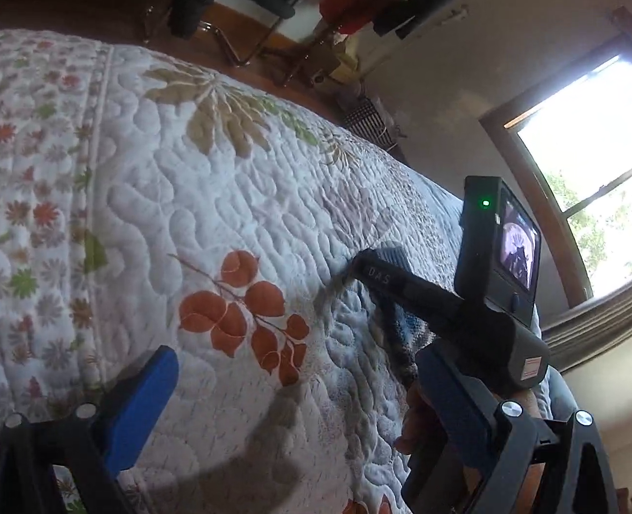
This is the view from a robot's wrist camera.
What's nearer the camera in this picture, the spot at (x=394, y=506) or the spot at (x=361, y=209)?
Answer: Should be the spot at (x=394, y=506).
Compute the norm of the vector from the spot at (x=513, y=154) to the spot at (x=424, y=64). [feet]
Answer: 3.1 ft
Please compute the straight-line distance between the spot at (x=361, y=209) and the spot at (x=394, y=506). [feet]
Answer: Close to 1.0 ft.
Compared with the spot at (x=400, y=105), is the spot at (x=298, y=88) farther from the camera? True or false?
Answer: False
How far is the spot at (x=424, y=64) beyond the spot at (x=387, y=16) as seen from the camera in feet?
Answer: My estimate is 1.9 ft.
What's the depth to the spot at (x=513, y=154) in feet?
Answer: Roughly 5.3 ft from the viewpoint.
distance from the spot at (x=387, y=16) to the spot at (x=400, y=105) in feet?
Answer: roughly 2.7 ft
